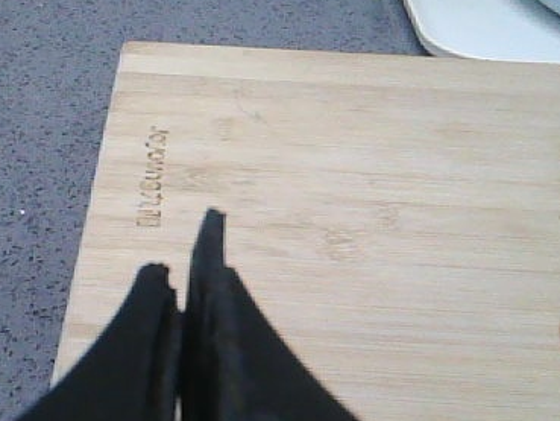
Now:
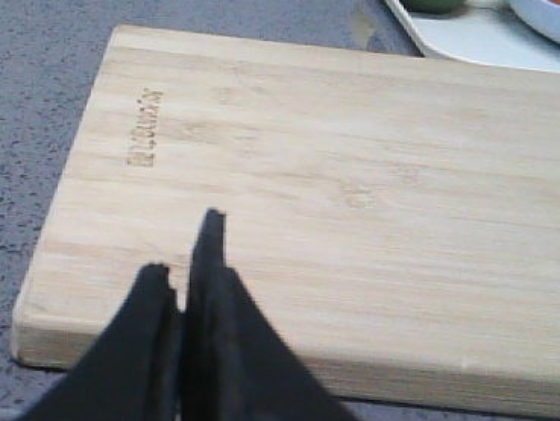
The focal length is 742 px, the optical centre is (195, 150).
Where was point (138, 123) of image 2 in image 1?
[147, 173]
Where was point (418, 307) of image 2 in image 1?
[382, 372]
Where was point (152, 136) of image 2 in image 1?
[159, 188]
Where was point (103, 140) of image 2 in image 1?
[116, 198]
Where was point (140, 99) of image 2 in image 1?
[148, 141]
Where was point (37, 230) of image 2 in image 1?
[63, 291]
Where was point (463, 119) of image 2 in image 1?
[447, 138]
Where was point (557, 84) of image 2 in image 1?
[545, 80]
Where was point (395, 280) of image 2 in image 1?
[365, 342]
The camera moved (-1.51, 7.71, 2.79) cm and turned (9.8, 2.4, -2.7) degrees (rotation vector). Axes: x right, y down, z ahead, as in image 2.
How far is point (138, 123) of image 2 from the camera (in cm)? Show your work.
In image 1: (147, 173)
Lens distortion: small
Without the rotation = (147, 173) rotated by (-9.8, -2.4, 2.7) degrees = (110, 299)
Disparity in y = 299 − 123 = 176 px
Pixels from centre = 299 − 150 = 149 px
Depth = (focal length × move down − pixels from centre × move ahead) / disparity = (742 × 7.71 − 149 × 2.79) / 176 = (5720.82 − 415.71) / 176 = 5305.11 / 176 = 30.1 cm
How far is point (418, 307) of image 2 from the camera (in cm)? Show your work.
In image 1: (382, 372)
Lens distortion: small
Without the rotation = (382, 372) rotated by (-9.8, -2.4, 2.7) degrees = (347, 525)
Disparity in y = 525 − 307 = 218 px
Pixels from centre = 525 − 150 = 375 px
Depth = (focal length × move down − pixels from centre × move ahead) / disparity = (742 × 7.71 − 375 × 2.79) / 218 = (5720.82 − 1046.25) / 218 = 4674.57 / 218 = 21.4 cm
